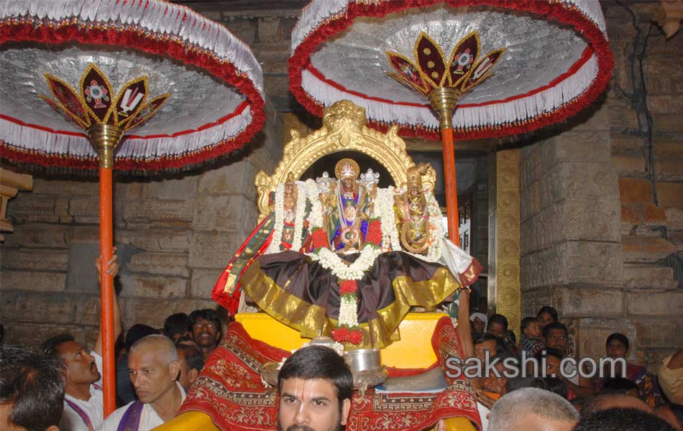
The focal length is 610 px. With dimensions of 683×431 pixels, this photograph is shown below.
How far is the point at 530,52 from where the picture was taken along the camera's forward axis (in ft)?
15.1

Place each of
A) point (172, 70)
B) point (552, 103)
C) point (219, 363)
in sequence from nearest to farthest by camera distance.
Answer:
1. point (219, 363)
2. point (172, 70)
3. point (552, 103)

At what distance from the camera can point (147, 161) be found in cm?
538

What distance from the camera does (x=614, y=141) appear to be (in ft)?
22.9

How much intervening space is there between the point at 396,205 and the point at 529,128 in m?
1.74

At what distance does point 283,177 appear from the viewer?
4477mm

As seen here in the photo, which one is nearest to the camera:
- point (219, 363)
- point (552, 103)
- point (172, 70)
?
point (219, 363)

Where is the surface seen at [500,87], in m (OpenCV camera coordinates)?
(1.33, -1.07, 5.11)

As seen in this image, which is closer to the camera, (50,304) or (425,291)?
(425,291)

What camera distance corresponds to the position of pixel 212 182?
7.18 meters

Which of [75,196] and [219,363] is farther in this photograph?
[75,196]

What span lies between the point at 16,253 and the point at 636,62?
25.1 ft

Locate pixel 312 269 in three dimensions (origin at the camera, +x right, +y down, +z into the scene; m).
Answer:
(-0.19, 0.35, 3.94)

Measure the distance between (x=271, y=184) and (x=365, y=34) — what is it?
1.29 m

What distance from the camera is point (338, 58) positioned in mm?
4844

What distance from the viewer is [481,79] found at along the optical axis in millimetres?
4785

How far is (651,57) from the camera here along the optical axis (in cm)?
705

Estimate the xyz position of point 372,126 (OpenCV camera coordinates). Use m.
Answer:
(0.28, -0.80, 5.47)

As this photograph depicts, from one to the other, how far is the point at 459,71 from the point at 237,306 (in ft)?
7.84

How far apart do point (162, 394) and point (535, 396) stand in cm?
215

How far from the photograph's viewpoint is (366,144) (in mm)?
4410

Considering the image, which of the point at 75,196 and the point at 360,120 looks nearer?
the point at 360,120

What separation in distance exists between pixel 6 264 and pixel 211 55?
504 cm
